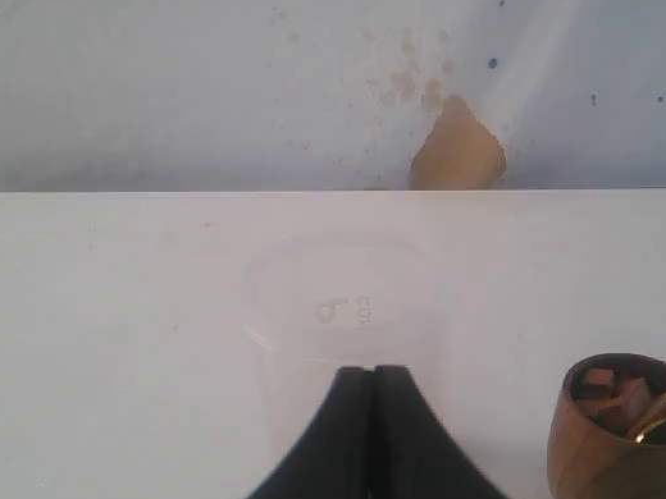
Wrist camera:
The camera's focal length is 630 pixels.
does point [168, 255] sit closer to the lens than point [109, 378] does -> No.
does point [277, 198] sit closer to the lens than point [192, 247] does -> No.
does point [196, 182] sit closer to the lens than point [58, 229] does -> No.
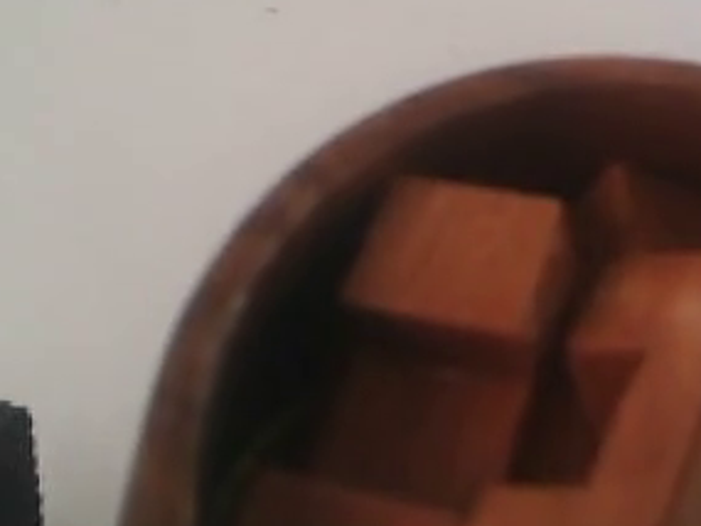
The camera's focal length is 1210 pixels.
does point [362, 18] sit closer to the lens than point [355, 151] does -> No.
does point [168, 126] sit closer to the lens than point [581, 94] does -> No.
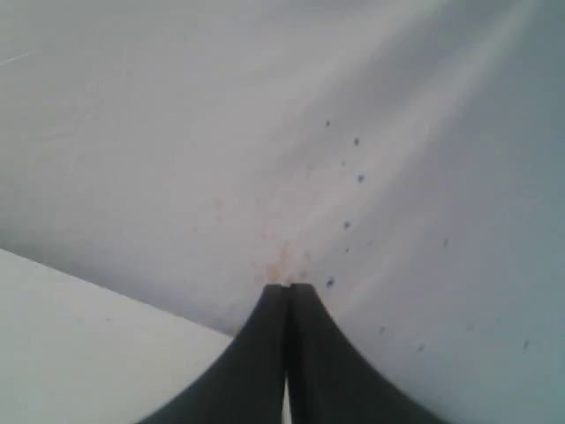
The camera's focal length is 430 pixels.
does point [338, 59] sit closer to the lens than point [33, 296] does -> No.
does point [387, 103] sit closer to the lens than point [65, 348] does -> No.
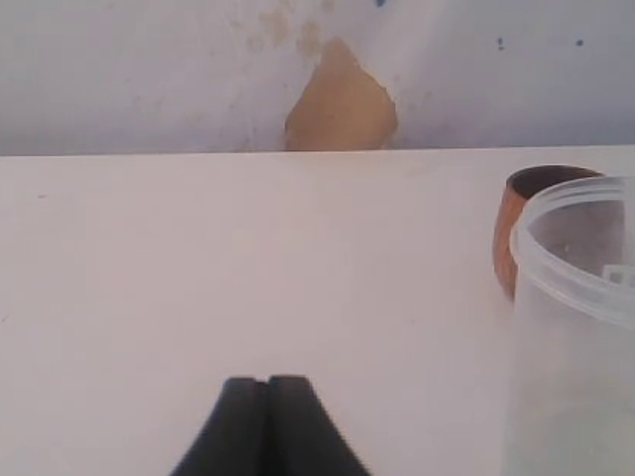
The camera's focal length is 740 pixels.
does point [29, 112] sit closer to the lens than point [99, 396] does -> No.
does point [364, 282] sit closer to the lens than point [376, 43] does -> Yes.
